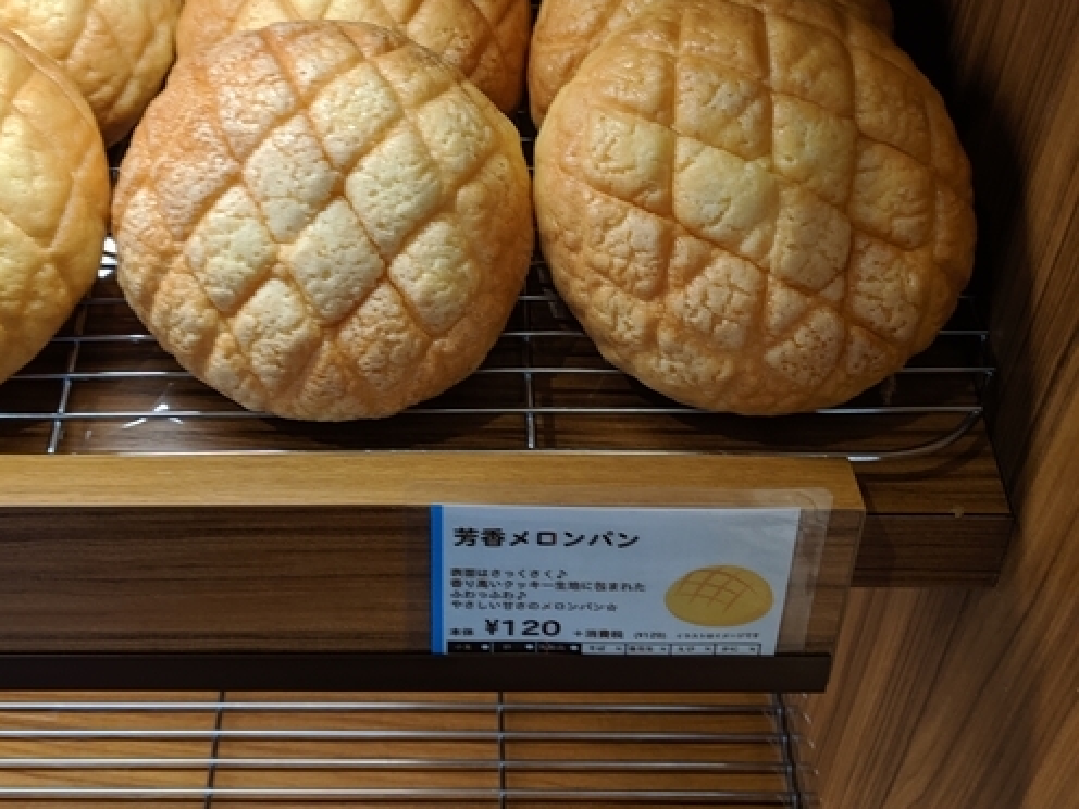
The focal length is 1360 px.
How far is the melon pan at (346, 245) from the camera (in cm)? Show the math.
Endpoints: (111, 219), (532, 219)
Physical size ≈ 11.0 cm
Size in pixels = 532 − 111 = 421 px
Distance from the camera = focal length × physical size ÷ size in pixels = 1360 × 11.0 ÷ 421 = 35.5 cm
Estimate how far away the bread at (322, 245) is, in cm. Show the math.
Endpoints: (111, 222), (533, 222)
Physical size ≈ 11.0 cm
Size in pixels = 533 − 111 = 422 px
Distance from the camera = focal length × physical size ÷ size in pixels = 1360 × 11.0 ÷ 422 = 35.5 cm
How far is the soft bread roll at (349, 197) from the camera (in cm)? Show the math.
Endpoints: (112, 221), (533, 221)
Physical size ≈ 11.0 cm
Size in pixels = 533 − 112 = 421 px
Distance from the camera = focal length × physical size ÷ size in pixels = 1360 × 11.0 ÷ 421 = 35.5 cm
